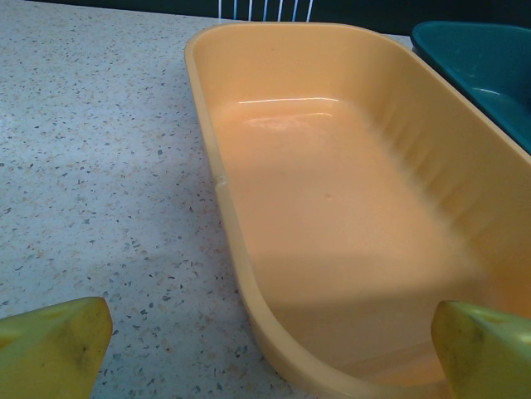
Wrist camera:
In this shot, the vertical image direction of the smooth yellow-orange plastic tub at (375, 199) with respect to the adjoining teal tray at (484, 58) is down.
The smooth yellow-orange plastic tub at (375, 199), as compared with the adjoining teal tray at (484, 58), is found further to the left in the image.
